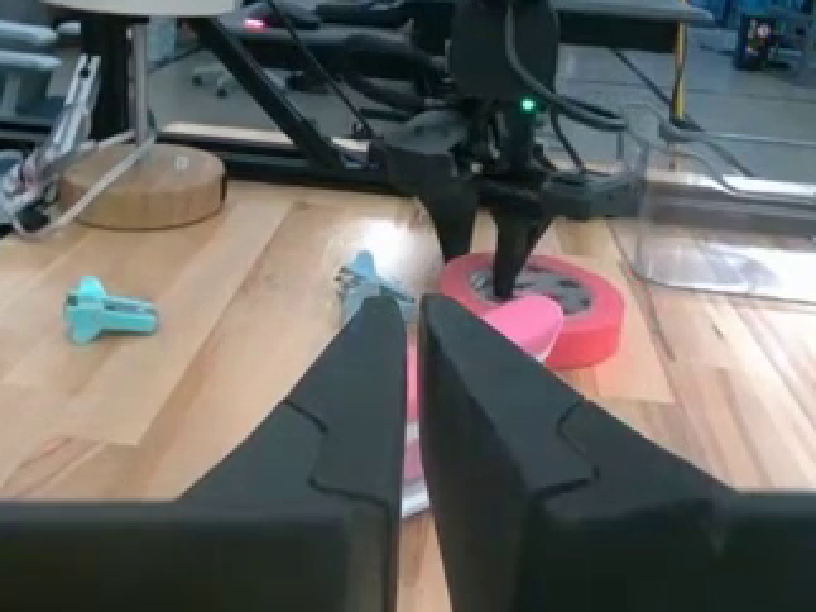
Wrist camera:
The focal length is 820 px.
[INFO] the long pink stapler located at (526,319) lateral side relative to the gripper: right
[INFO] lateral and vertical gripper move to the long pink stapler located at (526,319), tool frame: 3.5 inches right, then 6.2 inches down
